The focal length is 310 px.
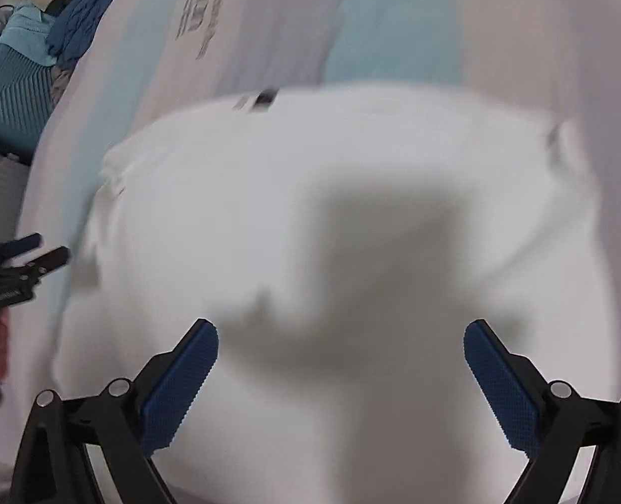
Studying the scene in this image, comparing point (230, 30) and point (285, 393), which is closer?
point (285, 393)

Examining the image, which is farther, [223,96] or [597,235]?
[223,96]

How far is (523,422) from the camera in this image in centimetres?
5.9

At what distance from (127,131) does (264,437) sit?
0.431 m

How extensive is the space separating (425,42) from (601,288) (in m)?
0.303

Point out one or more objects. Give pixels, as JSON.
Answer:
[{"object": "small black tag", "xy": [262, 98]}, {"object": "white garment", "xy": [336, 173]}, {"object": "teal ribbed suitcase", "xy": [5, 86]}]

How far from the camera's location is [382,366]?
22.3 cm

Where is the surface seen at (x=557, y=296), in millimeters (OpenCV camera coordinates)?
(198, 39, 190)

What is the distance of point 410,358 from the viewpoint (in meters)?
0.217

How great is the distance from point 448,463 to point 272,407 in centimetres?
15.9

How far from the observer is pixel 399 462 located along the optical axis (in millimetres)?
207

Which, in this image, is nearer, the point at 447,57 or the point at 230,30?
the point at 447,57

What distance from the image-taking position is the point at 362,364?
227mm

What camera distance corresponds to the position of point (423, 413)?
0.682 feet

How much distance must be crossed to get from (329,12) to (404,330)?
0.363 meters

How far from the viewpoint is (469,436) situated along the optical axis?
0.193m

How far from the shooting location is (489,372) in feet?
0.279

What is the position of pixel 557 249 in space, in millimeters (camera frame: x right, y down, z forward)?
(202, 0, 195)
